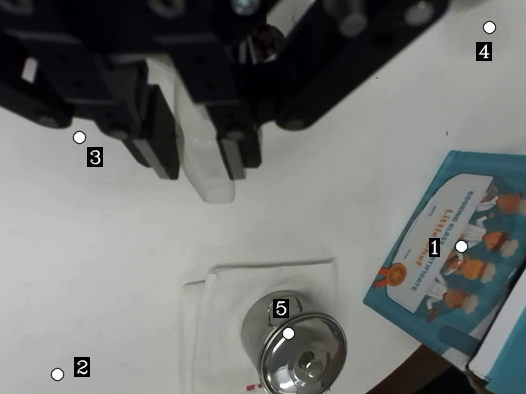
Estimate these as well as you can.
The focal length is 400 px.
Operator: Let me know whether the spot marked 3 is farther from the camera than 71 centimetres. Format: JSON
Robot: {"result": false}
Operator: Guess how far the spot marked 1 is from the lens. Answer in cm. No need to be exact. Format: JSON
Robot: {"result_cm": 43}
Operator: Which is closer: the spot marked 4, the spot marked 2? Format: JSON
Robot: {"result": "spot marked 2"}
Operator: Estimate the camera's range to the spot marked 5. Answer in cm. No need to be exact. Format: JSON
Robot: {"result_cm": 39}
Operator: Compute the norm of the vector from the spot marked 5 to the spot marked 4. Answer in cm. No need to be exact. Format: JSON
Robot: {"result_cm": 45}
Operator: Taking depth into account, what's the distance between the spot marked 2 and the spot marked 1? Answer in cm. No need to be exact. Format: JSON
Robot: {"result_cm": 43}
